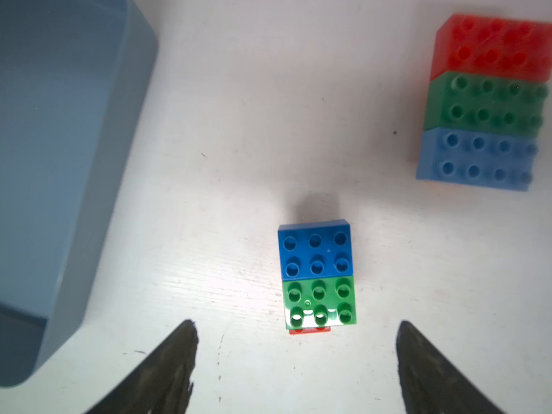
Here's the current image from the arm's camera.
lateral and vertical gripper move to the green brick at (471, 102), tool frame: right by 11 centimetres, then up by 7 centimetres
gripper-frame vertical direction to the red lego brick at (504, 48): up
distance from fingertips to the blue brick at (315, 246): 7 centimetres
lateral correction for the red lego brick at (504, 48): right by 13 centimetres
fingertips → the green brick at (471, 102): 16 centimetres
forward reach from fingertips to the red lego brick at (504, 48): 11 centimetres
